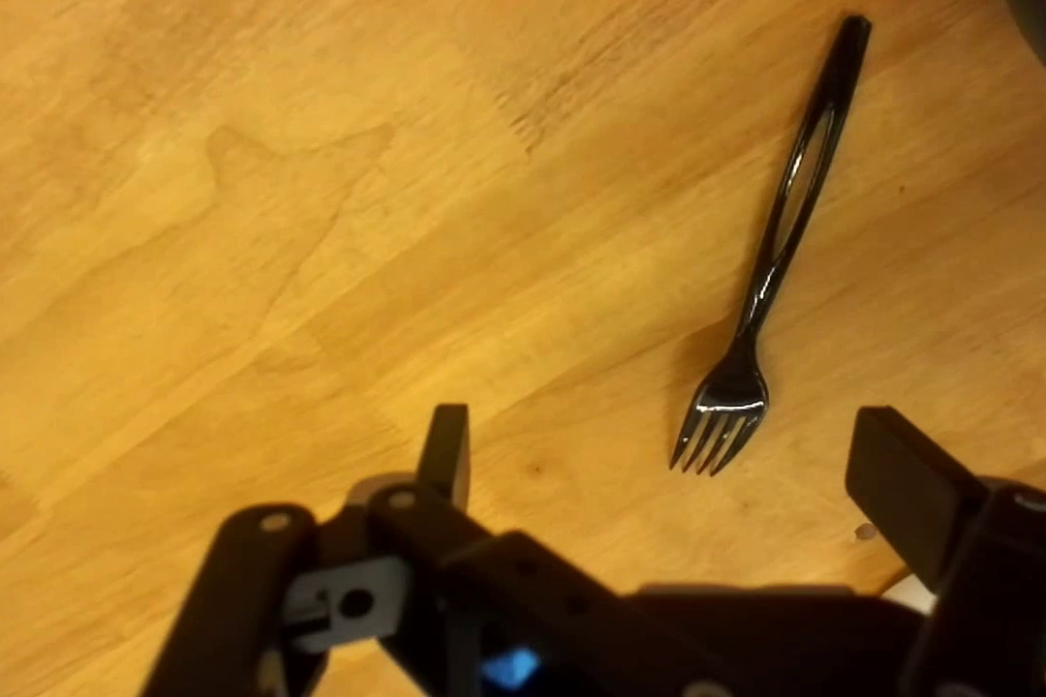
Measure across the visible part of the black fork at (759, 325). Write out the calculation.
True size: about 16.0 cm
Opposite edges: (703, 471), (859, 73)
Size in the image = sqrt((859 - 703)^2 + (471 - 73)^2) = 427 px
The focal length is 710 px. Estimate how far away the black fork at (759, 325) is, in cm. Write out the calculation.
Depth = focal length * true size / size in the image = 710 * 16.0 / 427 = 26.6 cm
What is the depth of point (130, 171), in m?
0.251
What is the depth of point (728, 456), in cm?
29.3
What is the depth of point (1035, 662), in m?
0.073
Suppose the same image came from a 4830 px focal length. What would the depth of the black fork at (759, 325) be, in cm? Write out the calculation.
Depth = focal length * true size / size in the image = 4830 * 16.0 / 427 = 181.0 cm
